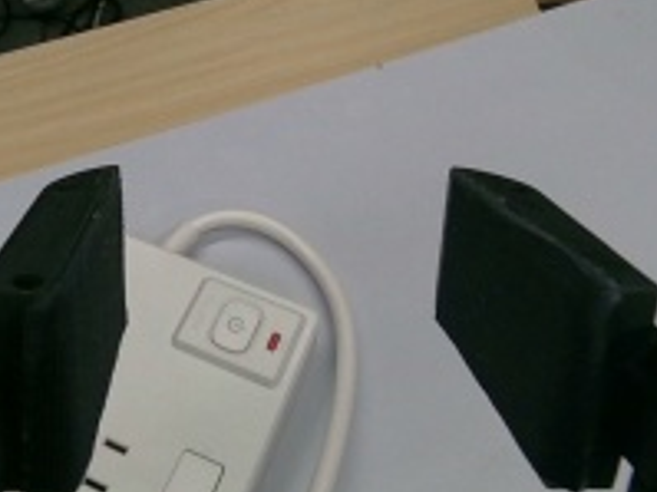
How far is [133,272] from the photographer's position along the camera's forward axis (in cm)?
24.9

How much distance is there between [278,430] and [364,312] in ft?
0.221

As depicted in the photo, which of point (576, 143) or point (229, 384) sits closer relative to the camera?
point (229, 384)

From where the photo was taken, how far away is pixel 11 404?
0.072 m

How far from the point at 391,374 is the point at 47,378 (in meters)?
0.204

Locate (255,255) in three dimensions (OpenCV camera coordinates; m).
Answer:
(-0.030, 0.004, 0.287)

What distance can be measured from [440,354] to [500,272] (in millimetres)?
183

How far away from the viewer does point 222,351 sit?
23.6 cm

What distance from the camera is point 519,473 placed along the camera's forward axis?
255mm

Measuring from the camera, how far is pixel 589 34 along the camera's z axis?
38.0cm

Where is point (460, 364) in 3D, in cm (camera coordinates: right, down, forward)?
(4.7, 4.4, 27.4)

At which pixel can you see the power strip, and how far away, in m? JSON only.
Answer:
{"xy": [176, 483], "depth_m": 0.213}

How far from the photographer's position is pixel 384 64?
353mm

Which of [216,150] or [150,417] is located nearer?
[150,417]

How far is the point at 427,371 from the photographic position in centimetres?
27.0

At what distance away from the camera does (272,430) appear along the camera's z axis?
0.227m

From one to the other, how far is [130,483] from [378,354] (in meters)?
0.102

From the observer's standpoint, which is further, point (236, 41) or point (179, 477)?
point (236, 41)
